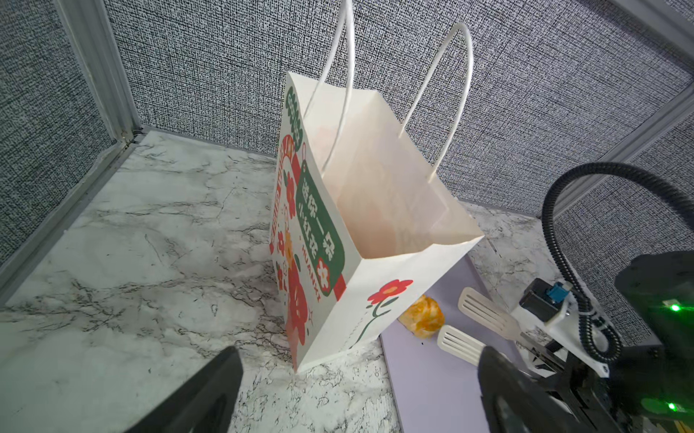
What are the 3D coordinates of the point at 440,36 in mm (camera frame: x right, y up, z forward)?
(162, 329, 461)

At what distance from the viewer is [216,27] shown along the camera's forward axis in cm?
41.6

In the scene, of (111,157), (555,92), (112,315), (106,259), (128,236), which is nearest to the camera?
(112,315)

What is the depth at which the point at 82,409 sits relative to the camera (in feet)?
0.778

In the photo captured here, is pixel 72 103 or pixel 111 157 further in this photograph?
pixel 111 157

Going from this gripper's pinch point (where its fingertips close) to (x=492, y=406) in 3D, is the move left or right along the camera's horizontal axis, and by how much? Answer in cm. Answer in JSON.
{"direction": "right", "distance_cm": 4.6}

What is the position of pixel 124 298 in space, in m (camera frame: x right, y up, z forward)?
(-0.288, -0.091, 0.302)

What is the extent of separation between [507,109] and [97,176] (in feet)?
2.758

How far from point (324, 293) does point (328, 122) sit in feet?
0.628

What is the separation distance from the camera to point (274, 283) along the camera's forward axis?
37.5 cm

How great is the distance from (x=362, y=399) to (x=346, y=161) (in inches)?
11.93

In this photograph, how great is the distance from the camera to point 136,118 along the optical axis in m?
0.490

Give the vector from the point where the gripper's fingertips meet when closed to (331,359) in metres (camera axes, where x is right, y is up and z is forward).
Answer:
(-0.031, -0.128, 0.235)

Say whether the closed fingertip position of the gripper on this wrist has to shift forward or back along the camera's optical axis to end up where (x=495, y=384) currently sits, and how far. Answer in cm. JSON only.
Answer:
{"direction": "back", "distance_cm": 1.7}

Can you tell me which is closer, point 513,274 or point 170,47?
point 170,47

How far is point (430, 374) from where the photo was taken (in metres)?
0.368

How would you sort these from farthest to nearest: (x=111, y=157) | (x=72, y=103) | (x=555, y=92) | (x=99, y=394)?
1. (x=555, y=92)
2. (x=111, y=157)
3. (x=72, y=103)
4. (x=99, y=394)

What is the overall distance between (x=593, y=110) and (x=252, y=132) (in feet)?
2.680

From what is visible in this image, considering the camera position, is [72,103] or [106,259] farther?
[72,103]

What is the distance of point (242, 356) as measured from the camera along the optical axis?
12.04 inches

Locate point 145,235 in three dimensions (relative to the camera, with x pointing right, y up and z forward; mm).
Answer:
(-309, -20, 356)

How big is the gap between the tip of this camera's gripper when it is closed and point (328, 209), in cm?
8.8

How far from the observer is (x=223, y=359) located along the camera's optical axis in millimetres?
88

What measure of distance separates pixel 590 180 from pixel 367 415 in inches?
34.43

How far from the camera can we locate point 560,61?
0.506 metres

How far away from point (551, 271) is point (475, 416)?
46.9 cm

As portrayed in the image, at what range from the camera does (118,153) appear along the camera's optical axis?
44.7 centimetres
